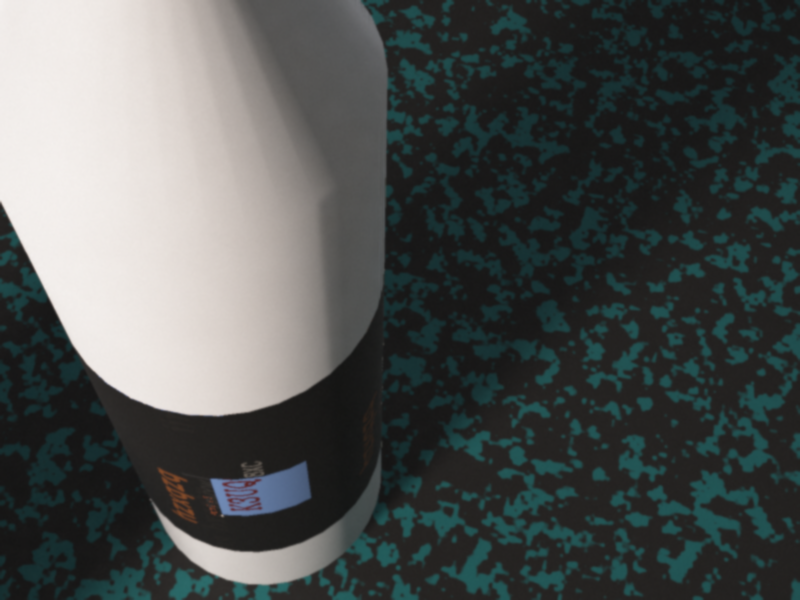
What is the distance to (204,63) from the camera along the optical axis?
20.1 cm

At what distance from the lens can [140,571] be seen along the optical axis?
16.65 inches

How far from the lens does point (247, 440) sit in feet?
0.993

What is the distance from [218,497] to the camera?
1.114 ft

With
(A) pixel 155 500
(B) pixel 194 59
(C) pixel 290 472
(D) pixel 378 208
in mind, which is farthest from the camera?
(A) pixel 155 500

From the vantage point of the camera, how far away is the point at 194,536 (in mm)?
385

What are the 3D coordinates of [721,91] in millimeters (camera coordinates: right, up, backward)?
(153, 99, -542)

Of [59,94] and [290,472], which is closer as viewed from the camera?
[59,94]

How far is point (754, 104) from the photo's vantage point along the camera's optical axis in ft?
1.766

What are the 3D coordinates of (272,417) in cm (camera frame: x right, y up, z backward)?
(-3.3, -3.0, -29.4)

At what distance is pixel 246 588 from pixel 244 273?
0.221 metres

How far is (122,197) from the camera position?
0.699ft

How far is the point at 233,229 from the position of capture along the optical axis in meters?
0.219

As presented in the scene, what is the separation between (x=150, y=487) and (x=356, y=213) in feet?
0.529

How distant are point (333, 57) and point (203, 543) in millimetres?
219

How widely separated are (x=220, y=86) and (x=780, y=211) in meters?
0.365

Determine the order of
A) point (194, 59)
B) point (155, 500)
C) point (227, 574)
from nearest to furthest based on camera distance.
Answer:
point (194, 59) → point (155, 500) → point (227, 574)

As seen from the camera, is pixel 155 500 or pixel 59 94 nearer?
pixel 59 94

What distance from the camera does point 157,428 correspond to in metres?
0.301

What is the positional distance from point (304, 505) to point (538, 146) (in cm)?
23.3

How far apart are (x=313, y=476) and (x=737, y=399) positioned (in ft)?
0.666

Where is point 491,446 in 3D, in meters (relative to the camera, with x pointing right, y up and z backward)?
(0.036, -0.058, -0.450)

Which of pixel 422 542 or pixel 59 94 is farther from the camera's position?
pixel 422 542
